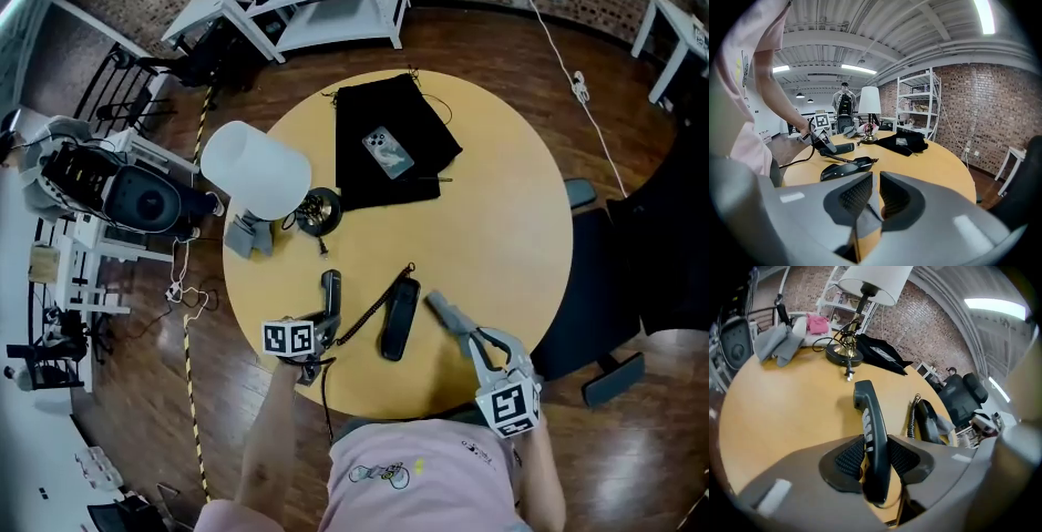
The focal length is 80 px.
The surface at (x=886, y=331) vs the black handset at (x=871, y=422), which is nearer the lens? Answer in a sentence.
Between the surface at (x=886, y=331) and the black handset at (x=871, y=422), the one that comes first in depth is the black handset at (x=871, y=422).

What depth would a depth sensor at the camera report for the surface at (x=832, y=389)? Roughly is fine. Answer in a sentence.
From the lens, the surface at (x=832, y=389) is about 157 millimetres away.

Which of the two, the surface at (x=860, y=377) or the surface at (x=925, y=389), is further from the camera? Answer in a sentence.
Between the surface at (x=860, y=377) and the surface at (x=925, y=389), the more distant from the lens is the surface at (x=925, y=389).

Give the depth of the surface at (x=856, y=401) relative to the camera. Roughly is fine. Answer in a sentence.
From the viewpoint of this photo, the surface at (x=856, y=401) is 119 millimetres away.

